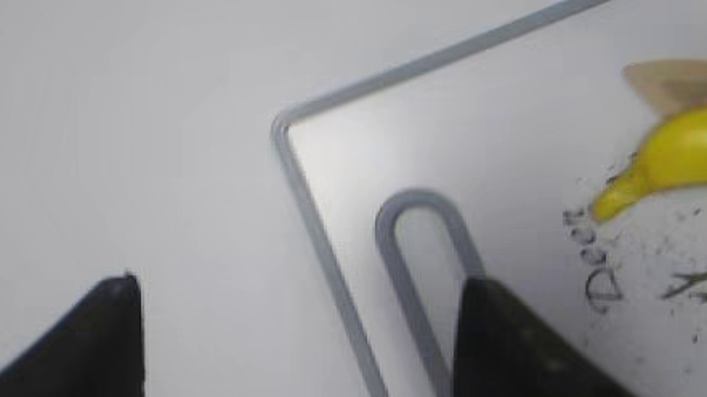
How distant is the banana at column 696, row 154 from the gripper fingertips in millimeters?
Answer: 256 mm
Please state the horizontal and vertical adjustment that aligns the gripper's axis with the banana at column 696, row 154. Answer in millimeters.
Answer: 161 mm to the right, then 48 mm down
